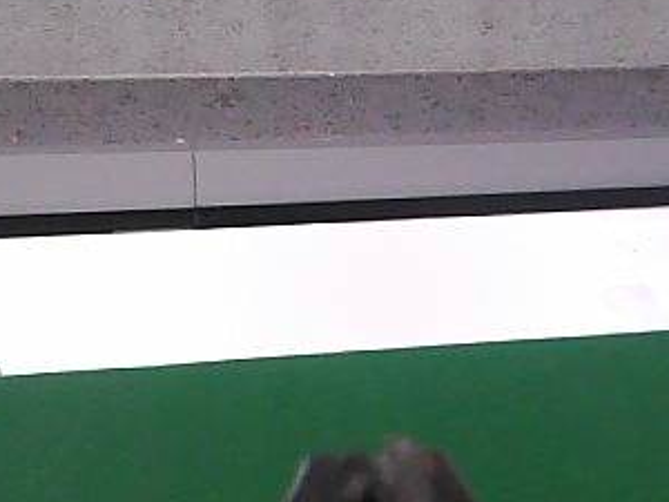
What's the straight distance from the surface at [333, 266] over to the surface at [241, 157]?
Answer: 8.0 cm
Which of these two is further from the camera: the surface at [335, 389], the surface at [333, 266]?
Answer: The surface at [333, 266]
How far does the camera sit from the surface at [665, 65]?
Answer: 58.5 cm
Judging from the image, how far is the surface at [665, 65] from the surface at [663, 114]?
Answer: 3.0 cm
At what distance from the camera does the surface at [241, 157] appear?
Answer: 60.7 cm
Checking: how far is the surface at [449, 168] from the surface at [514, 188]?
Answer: 4.3 cm
